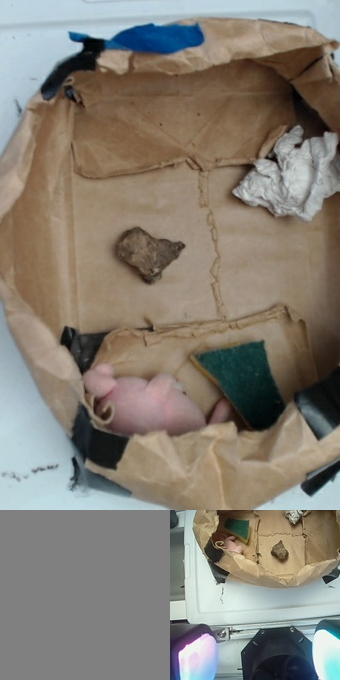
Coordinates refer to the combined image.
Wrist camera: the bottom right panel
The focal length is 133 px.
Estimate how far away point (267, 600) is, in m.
0.28
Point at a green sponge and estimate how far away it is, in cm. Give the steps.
Pixel: (237, 526)
Edge pixels: (226, 529), (249, 532)
Size in pixels = sqrt((249 - 226)^2 + (532 - 529)^2) = 23 px
True size: about 4.9 cm
Depth = focal length * true size / size in pixels = 133 * 4.9 / 23 = 28.3 cm
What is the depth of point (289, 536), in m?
0.29
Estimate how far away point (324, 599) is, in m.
0.27
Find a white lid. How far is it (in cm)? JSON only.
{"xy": [279, 602], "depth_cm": 27.7}
